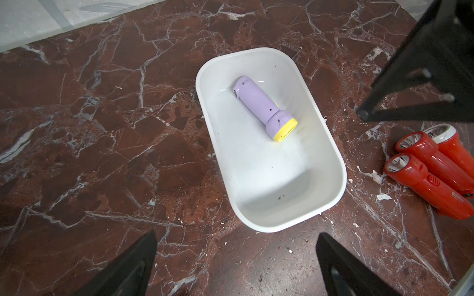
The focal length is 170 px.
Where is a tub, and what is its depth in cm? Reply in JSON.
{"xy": [262, 173], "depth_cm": 27.8}
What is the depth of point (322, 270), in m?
0.090
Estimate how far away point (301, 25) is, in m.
0.389
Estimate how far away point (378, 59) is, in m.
0.382
